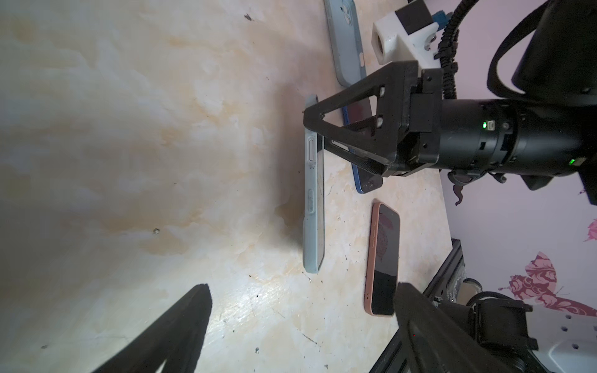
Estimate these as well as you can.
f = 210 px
Checking alignment with the pale blue case seen at (347,48): does the arm go left or right?
right
What forward advance puts the fingertips level with the pale blue case seen at (347,48)?
around 33.2 cm
Does the robot need to move its hand up or down, as its camera sees things, to point at the pale blue case seen at (347,48)?
up
